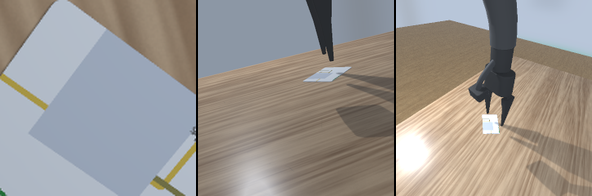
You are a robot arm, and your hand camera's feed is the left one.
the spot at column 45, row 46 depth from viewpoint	155 mm
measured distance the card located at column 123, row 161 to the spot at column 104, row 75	24 mm
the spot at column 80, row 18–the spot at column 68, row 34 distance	5 mm
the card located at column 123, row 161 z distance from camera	164 mm
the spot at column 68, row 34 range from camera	154 mm
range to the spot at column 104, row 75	157 mm
